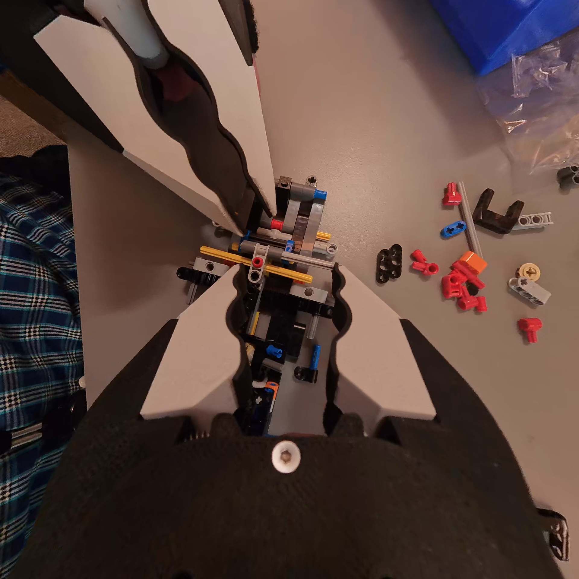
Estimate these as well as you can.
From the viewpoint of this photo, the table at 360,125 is 17.9 cm away.
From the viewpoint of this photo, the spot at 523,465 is 15.3 cm away.
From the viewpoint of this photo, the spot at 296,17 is 18.9 cm away.
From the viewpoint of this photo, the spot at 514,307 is 16.2 cm away.
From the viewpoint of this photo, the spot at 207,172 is 18.1 cm away.
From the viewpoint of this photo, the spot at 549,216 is 16.0 cm away.
